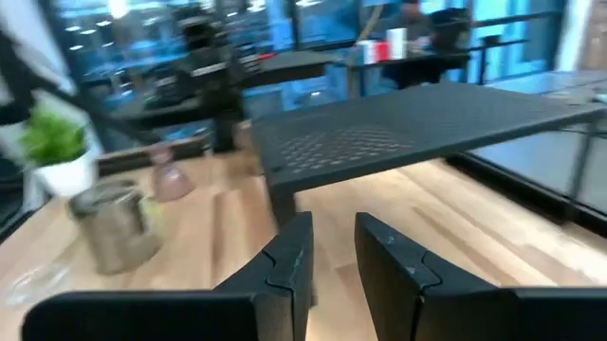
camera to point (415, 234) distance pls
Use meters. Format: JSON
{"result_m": 0.368}

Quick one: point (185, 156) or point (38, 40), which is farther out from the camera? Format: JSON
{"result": "point (38, 40)"}

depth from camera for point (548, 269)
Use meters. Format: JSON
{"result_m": 0.293}

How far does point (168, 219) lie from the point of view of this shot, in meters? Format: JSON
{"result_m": 0.474}

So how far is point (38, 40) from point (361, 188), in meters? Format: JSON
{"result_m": 3.634}

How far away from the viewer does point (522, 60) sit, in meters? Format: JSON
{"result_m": 3.886}

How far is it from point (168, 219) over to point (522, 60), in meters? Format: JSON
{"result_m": 4.747}

